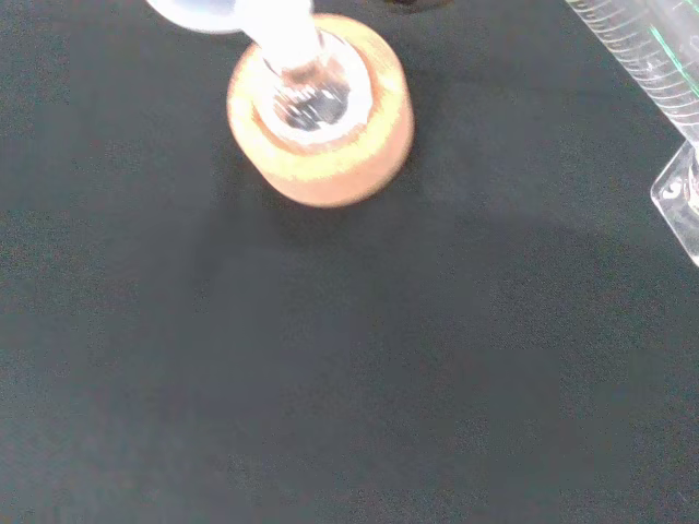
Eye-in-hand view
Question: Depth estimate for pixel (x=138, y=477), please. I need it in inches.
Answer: About 11.6 inches from the camera.

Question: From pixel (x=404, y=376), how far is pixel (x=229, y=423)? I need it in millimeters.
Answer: It's about 79 millimeters.

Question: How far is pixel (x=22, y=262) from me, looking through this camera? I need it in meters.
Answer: I'd estimate 0.336 meters.

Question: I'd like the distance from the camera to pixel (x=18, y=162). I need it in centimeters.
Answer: 35.3 centimeters from the camera.

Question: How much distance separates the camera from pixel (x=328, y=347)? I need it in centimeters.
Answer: It's about 29.4 centimeters away.

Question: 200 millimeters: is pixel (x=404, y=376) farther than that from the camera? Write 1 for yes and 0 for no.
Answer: 1

